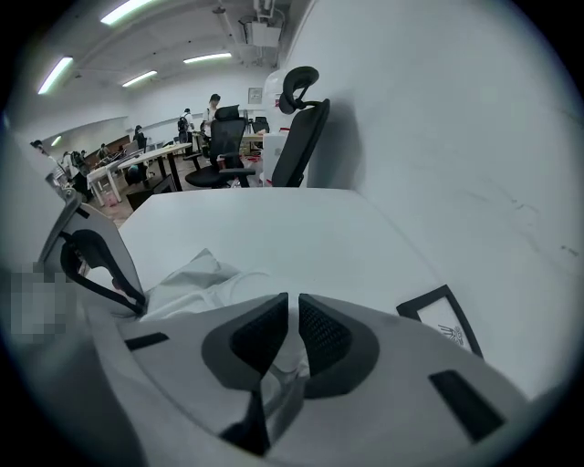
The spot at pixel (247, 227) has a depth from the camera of 9.1 in.
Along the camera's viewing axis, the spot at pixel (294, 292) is 6.0 in out.
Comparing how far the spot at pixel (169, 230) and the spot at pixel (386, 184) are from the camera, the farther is the spot at pixel (386, 184).
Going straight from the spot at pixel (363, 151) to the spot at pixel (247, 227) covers 15.4 in.
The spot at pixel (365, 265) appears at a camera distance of 7.5 in.
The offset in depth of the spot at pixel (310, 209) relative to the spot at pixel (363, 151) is -2.4 in.
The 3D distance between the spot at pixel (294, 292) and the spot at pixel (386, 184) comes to 12.8 in.
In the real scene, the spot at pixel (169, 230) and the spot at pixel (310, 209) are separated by 11.2 in, point to point.
